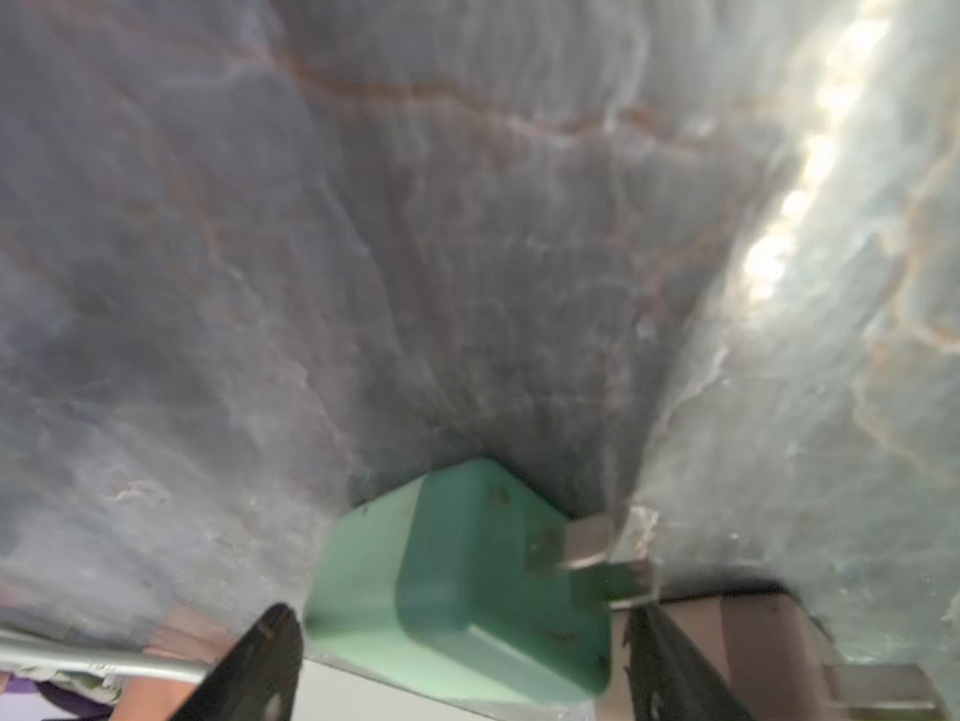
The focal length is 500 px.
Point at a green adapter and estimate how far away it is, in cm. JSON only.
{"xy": [443, 601], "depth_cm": 7.6}
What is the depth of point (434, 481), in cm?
9.1
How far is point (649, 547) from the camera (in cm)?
10.1
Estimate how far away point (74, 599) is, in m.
0.221
